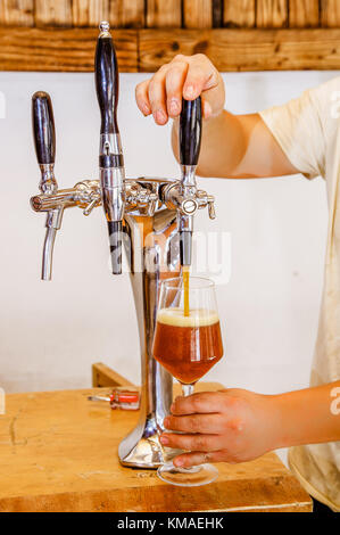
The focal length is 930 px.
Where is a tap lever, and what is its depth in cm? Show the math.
Location: (110, 142)
Opposite edges: (104, 22), (117, 272)
Size in the image = sqrt((117 - 104)**2 + (272 - 22)**2) = 250 px
True size ~ 24.6 cm
Depth = focal length * true size / size in the image = 930 * 24.6 / 250 = 91.5 cm
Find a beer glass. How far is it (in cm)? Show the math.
Location: (187, 356)
Opposite edges: (184, 484), (191, 277)
Size in the image = sqrt((191 - 184)**2 + (484 - 277)**2) = 207 px
True size ~ 22.1 cm
Depth = focal length * true size / size in the image = 930 * 22.1 / 207 = 99.3 cm
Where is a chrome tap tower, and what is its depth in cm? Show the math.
Location: (130, 227)
Opposite edges: (102, 25), (157, 466)
Size in the image = sqrt((157 - 102)**2 + (466 - 25)**2) = 444 px
True size ~ 47.9 cm
Depth = focal length * true size / size in the image = 930 * 47.9 / 444 = 100.3 cm
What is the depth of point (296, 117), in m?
1.36
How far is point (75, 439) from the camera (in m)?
1.11
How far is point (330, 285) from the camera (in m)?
1.26
